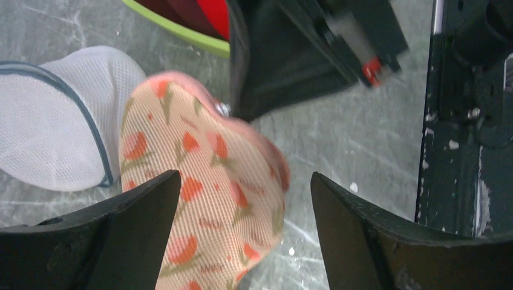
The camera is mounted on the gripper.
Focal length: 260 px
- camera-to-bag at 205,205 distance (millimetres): 189
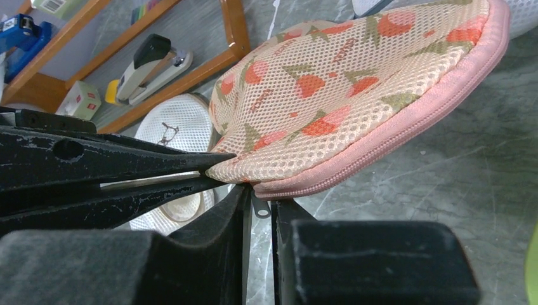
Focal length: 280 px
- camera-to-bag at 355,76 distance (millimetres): 158
